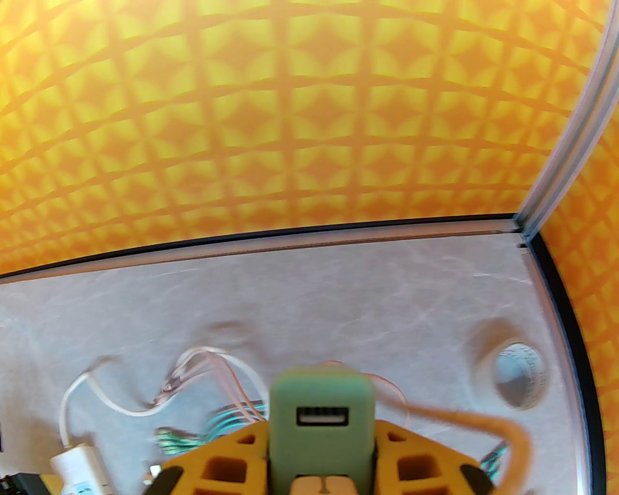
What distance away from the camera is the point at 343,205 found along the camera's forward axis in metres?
0.416

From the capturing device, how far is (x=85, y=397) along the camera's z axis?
0.306 m

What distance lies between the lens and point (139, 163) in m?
0.316

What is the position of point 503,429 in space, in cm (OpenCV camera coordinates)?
(22.4, 19.3, 28.4)

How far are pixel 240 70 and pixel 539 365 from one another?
1.448ft

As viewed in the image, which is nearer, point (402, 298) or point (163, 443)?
point (163, 443)

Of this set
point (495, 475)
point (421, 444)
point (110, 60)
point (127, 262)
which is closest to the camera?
point (421, 444)

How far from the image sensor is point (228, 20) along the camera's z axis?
204mm

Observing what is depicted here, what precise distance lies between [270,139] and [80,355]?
14.48 inches

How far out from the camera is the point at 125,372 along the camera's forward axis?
32.8 centimetres

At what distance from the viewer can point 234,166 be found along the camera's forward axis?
343mm

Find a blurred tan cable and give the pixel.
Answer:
(484, 426)

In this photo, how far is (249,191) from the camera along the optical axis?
1.242 ft

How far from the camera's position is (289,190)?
385mm

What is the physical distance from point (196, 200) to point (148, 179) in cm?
6.9

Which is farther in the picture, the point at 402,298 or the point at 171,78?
the point at 402,298

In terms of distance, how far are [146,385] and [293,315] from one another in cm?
19.8

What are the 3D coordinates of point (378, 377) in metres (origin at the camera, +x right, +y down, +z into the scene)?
(0.075, 0.123, 0.330)
